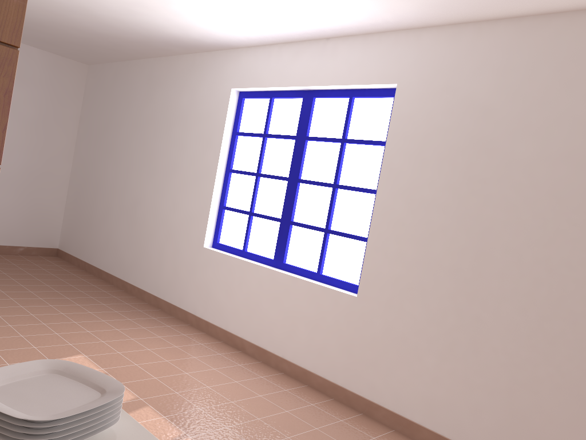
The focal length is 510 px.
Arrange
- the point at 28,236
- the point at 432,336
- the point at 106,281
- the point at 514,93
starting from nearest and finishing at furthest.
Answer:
the point at 514,93, the point at 432,336, the point at 106,281, the point at 28,236

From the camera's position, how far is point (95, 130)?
20.4 feet

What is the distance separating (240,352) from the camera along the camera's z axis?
13.3ft

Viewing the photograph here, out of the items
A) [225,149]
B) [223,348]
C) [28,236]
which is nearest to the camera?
[223,348]

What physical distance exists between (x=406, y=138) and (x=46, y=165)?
4.91 meters

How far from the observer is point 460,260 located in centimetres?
293

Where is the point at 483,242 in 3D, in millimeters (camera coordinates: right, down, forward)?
(1069, 127, 2851)

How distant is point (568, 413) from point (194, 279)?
10.2 feet

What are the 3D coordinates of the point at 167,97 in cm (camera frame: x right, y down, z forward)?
(-128, -125, 518)

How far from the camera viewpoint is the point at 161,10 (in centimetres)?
384

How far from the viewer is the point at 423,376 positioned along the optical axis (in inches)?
119

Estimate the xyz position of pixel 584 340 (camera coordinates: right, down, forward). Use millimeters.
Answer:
(1419, 586, 2470)

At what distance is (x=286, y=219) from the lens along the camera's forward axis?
4027 millimetres

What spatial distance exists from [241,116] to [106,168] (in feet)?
7.27

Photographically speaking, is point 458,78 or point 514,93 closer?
point 514,93

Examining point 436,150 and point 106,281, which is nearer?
point 436,150

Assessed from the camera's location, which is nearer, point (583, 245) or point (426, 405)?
point (583, 245)

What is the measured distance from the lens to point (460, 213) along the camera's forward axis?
296 cm

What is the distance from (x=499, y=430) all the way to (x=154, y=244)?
3568 millimetres

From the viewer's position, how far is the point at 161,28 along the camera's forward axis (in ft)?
14.1

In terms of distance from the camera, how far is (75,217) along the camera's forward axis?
20.9ft

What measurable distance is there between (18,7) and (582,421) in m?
2.95

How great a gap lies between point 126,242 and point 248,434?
3.30 metres
